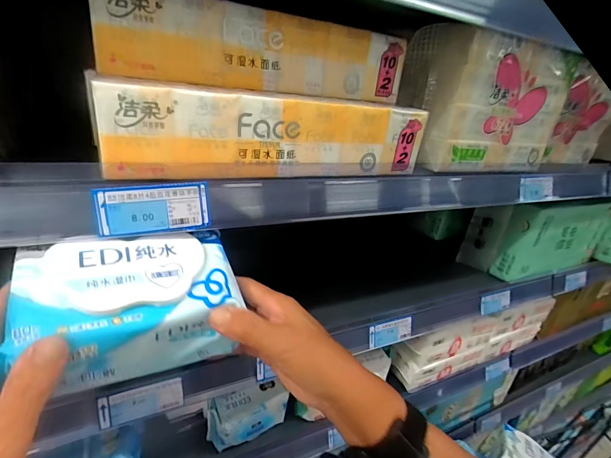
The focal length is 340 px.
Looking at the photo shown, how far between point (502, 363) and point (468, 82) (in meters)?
0.73

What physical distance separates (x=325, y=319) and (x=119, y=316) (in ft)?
3.03

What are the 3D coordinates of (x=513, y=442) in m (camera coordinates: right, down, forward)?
(0.411, 0.421, 0.662)

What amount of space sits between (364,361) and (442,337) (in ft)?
0.53

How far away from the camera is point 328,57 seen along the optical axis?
358mm

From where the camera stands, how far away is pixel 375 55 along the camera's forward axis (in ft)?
1.24

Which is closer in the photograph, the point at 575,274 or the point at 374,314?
the point at 575,274

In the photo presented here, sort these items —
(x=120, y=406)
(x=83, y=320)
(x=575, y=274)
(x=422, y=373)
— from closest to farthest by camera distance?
(x=83, y=320) < (x=120, y=406) < (x=422, y=373) < (x=575, y=274)

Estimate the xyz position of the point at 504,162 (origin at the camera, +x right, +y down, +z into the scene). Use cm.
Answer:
(27.8, -9.3, 46.9)

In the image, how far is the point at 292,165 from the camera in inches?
12.92

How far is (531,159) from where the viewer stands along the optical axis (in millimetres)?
493

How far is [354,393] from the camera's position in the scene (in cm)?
27.5

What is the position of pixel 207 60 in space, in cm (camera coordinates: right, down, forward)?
(-9.2, -15.7, 31.4)

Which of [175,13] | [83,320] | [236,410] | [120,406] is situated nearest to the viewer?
[83,320]

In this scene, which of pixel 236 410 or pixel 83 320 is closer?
pixel 83 320

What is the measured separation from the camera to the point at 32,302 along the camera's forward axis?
0.23 metres

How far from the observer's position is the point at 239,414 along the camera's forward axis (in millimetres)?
502

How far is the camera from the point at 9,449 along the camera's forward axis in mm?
191

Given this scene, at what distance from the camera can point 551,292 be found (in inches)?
30.24

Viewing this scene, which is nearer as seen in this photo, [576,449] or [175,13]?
[175,13]

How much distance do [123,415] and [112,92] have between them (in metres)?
0.32

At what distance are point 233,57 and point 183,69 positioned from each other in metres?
0.05

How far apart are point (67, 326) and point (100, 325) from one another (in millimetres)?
19
